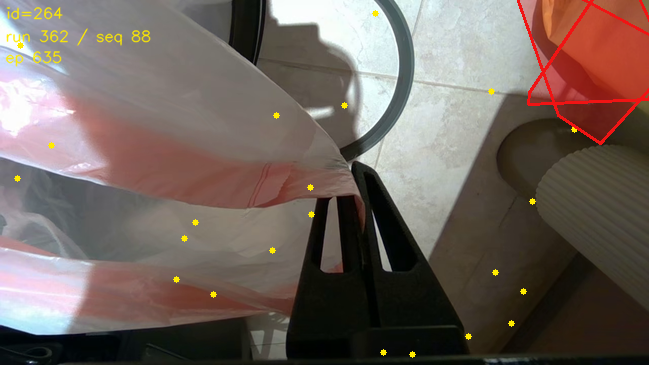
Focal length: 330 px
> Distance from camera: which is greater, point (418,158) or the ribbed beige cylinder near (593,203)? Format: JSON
{"answer": "point (418,158)"}
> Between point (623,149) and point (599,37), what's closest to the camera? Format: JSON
{"answer": "point (599,37)"}
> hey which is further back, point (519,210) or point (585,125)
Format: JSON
{"answer": "point (519,210)"}
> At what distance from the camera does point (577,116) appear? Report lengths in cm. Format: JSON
{"answer_cm": 53.2}
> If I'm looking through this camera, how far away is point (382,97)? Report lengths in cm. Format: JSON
{"answer_cm": 45.1}
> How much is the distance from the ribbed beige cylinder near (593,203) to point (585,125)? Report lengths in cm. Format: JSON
{"answer_cm": 21.7}
